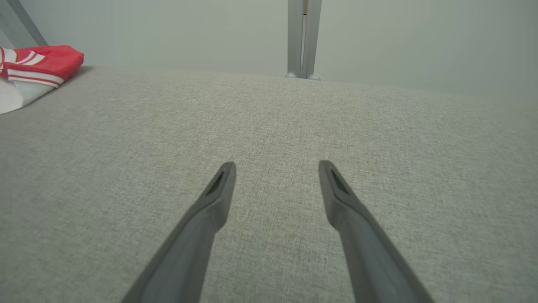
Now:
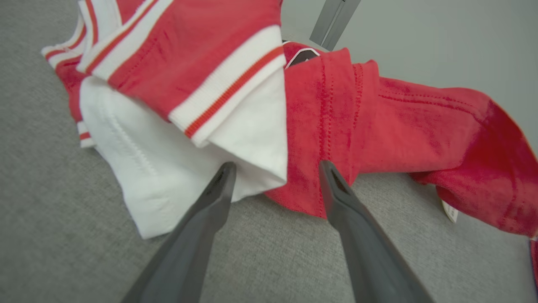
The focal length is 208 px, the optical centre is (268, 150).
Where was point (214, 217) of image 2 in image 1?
on the gripper
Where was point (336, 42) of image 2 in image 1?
[315, 60]
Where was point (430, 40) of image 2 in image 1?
[407, 19]
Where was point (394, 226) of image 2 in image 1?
[460, 289]
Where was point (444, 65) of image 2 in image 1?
[434, 36]
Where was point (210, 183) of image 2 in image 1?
on the gripper
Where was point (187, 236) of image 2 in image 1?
on the gripper
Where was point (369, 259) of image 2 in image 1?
on the gripper
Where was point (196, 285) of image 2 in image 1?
on the gripper
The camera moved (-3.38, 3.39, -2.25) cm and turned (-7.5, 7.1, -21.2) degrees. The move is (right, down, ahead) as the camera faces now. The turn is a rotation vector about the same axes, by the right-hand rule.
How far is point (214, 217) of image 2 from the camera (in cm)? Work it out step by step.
Match in image 1: it moves with the camera, so can't triangulate
Estimated depth ≈ 7.9 cm
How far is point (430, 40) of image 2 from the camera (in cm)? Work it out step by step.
Match in image 1: (407, 19)
Lens distortion: small
With the camera's turn undone = (407, 19) rotated by (7.5, -7.1, 21.2) degrees = (422, 48)
Parallax in x = 422 - 430 = -8 px, too small to triangulate
Estimated depth ≈ 46.1 cm
